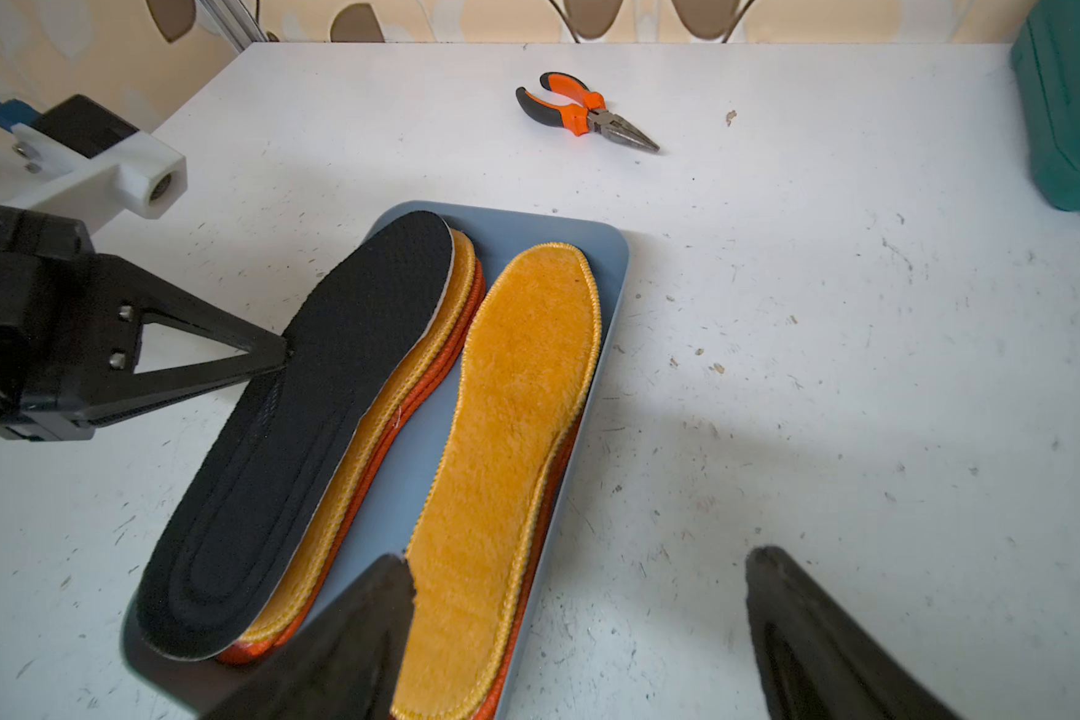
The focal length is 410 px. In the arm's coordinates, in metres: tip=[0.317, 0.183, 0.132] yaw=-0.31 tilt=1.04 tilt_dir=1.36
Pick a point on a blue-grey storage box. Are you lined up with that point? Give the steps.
Blue-grey storage box: at (547, 230)
Going straight down, the gripper lands at: (614, 603)
Gap right in the picture ~ -0.033 m
Gap up in the picture ~ 0.199 m
Picture right, in the arm's axes = (cos(yaw), sin(yaw)) = (cos(-0.31), sin(-0.31)) = (0.952, -0.305)
Picture up, in the arm's axes = (-sin(yaw), cos(yaw)) = (0.305, 0.952)
Move = gap right * picture right + gap up * picture up = -0.033 * (0.952, -0.305) + 0.199 * (0.305, 0.952) = (0.029, 0.200) m
Target = tip + move = (0.317, 0.183) + (0.029, 0.200) = (0.346, 0.383) m
Distance to move = sqrt(0.029**2 + 0.200**2) = 0.202 m
Lined up (within 0.02 m)? 0.202 >= 0.02, so no
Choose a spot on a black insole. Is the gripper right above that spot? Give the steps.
Black insole: at (303, 442)
Going straight down, the gripper lands at: (614, 603)
Gap right in the picture ~ -0.162 m
Gap up in the picture ~ 0.067 m
Picture right, in the arm's axes = (cos(yaw), sin(yaw)) = (cos(-0.31), sin(-0.31)) = (0.952, -0.305)
Picture up, in the arm's axes = (-sin(yaw), cos(yaw)) = (0.305, 0.952)
Move = gap right * picture right + gap up * picture up = -0.162 * (0.952, -0.305) + 0.067 * (0.305, 0.952) = (-0.134, 0.113) m
Target = tip + move = (0.317, 0.183) + (-0.134, 0.113) = (0.183, 0.296) m
Distance to move = sqrt((-0.134)**2 + 0.113**2) = 0.175 m
Lined up (within 0.02 m)? 0.175 >= 0.02, so no
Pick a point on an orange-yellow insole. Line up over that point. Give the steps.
Orange-yellow insole: at (419, 365)
Going straight down, the gripper lands at: (614, 603)
Gap right in the picture ~ -0.108 m
Gap up in the picture ~ 0.110 m
Picture right, in the arm's axes = (cos(yaw), sin(yaw)) = (cos(-0.31), sin(-0.31)) = (0.952, -0.305)
Picture up, in the arm's axes = (-sin(yaw), cos(yaw)) = (0.305, 0.952)
Move = gap right * picture right + gap up * picture up = -0.108 * (0.952, -0.305) + 0.110 * (0.305, 0.952) = (-0.069, 0.138) m
Target = tip + move = (0.317, 0.183) + (-0.069, 0.138) = (0.248, 0.321) m
Distance to move = sqrt((-0.069)**2 + 0.138**2) = 0.154 m
Already lined up (within 0.02 m)? 0.154 >= 0.02, so no
